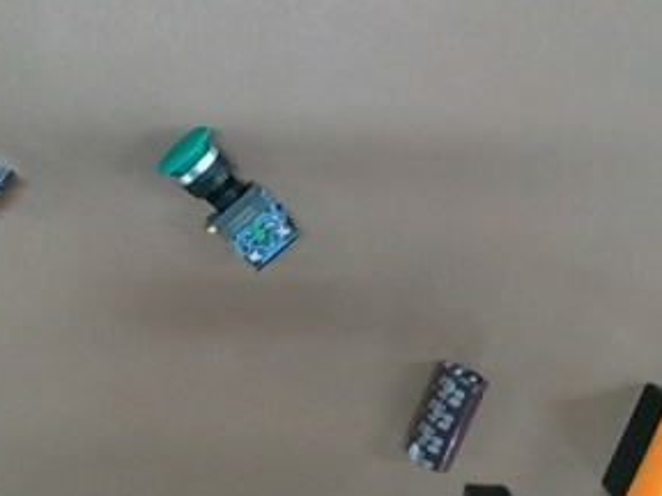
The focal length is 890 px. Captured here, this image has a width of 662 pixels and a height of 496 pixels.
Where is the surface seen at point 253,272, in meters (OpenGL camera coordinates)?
(-0.048, -0.014, -0.545)

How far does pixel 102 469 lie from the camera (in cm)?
57.1

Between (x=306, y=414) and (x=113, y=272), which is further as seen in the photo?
(x=306, y=414)

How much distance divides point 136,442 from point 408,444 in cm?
17.3

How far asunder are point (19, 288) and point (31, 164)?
0.078 meters

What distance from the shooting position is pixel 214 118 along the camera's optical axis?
0.519 meters

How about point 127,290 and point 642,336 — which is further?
point 642,336

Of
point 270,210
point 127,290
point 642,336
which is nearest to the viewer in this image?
point 270,210

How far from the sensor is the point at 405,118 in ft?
1.734

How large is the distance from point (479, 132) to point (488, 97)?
0.069 feet

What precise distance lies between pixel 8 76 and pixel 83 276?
0.128m

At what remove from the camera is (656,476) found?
1.792ft

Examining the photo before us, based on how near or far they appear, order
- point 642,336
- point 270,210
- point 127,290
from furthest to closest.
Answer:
point 642,336, point 127,290, point 270,210

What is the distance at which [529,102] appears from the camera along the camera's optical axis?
0.532m

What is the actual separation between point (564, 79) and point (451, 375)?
190 millimetres

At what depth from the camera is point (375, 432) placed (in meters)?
0.580

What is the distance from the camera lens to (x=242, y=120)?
52.0cm

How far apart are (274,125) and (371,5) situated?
0.089 m

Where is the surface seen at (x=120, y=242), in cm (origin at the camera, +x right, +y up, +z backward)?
(-12.8, 0.4, -53.3)

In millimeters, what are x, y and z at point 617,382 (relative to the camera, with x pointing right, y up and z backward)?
(180, -84, -584)

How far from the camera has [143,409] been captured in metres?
0.563

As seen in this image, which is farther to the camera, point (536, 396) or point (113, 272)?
point (536, 396)

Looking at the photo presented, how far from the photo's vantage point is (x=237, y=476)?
0.580 metres
